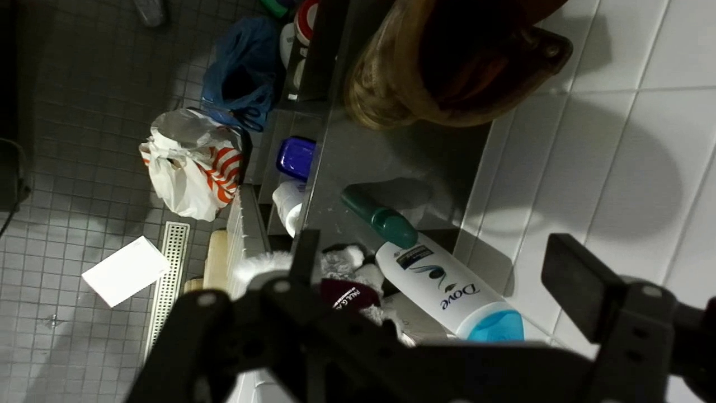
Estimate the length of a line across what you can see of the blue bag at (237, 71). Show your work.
Actual span ≈ 17.1 cm
Edges: (209, 68), (275, 76)
Apparent span = √((275 − 209)² + (76 − 68)²) = 66 px
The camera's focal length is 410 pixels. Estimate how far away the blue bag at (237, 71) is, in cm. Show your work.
Depth = focal length × actual span ÷ apparent span = 410 × 17.1 ÷ 66 = 106.2 cm
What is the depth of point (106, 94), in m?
1.159
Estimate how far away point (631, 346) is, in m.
0.086
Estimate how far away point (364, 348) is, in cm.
8.4
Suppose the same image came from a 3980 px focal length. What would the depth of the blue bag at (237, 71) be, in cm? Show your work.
Depth = focal length × actual span ÷ apparent span = 3980 × 17.1 ÷ 66 = 1031.2 cm
